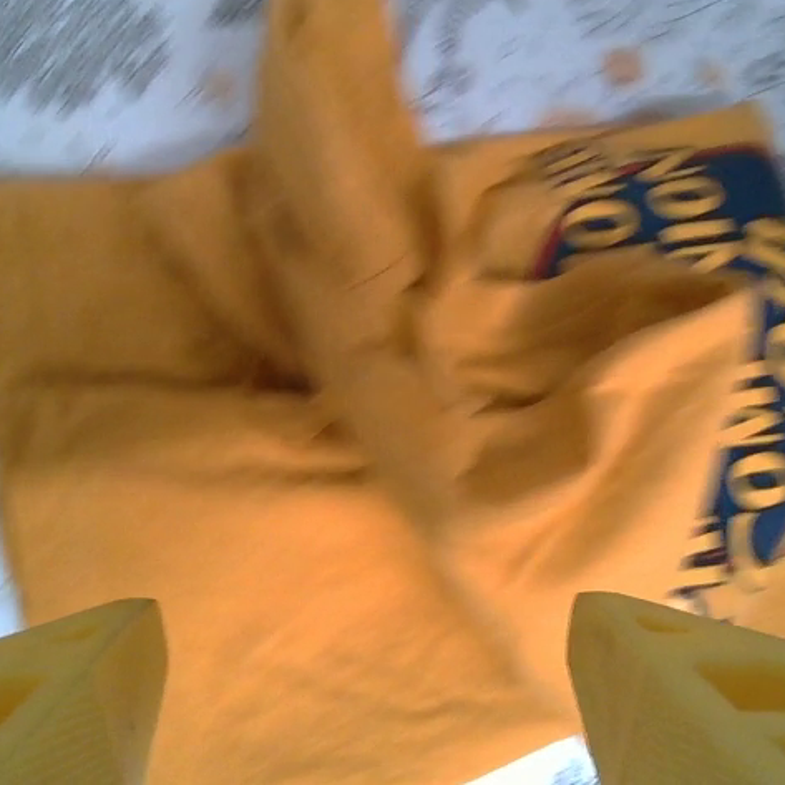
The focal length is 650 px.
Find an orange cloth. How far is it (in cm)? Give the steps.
Location: (299, 412)
Endpoints: (27, 613), (615, 241)
Size in the image = √((615 - 27)² + (613 - 241)²) = 696 px
True size ≈ 23.5 cm
Distance = focal length · true size / size in the image = 650 · 23.5 / 696 = 21.9 cm
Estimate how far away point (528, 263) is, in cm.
23.0
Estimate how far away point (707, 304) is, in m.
0.18
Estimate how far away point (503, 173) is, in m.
0.26
